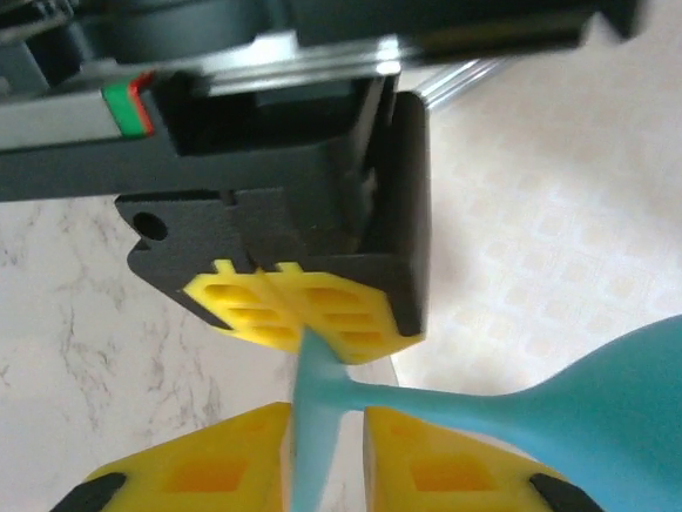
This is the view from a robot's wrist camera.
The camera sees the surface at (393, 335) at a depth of 99 millimetres.
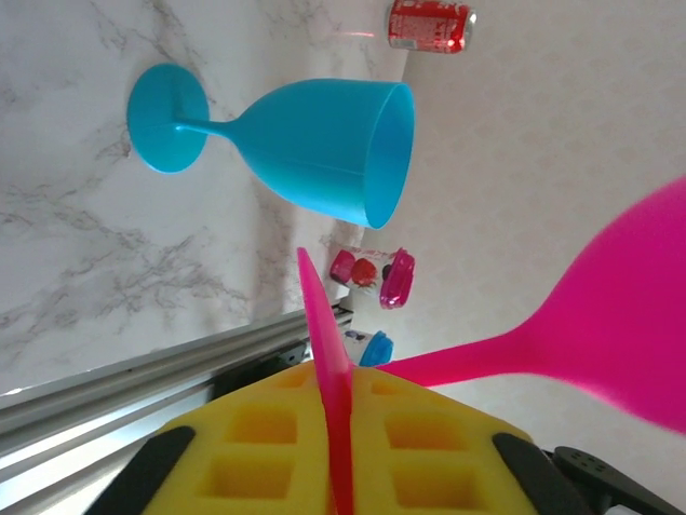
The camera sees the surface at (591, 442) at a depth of 663 millimetres.
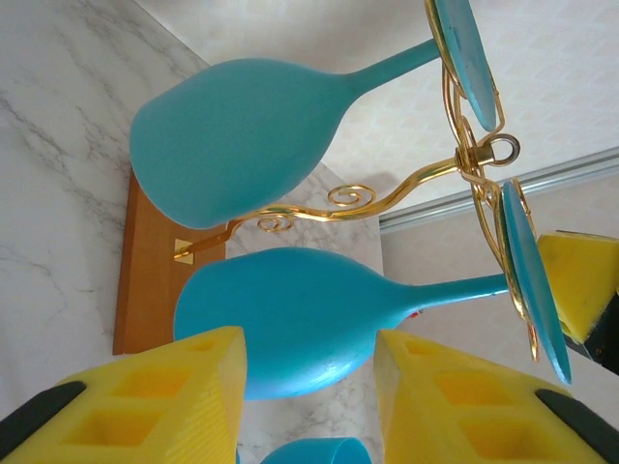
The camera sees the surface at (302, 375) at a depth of 174 millimetres.
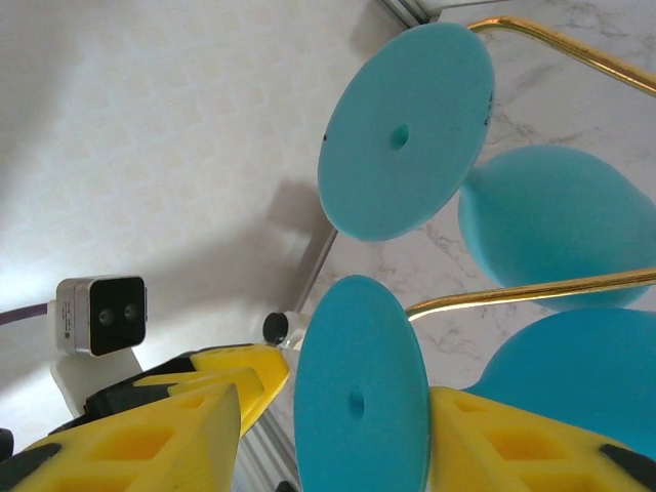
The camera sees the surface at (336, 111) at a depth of 161 millimetres.
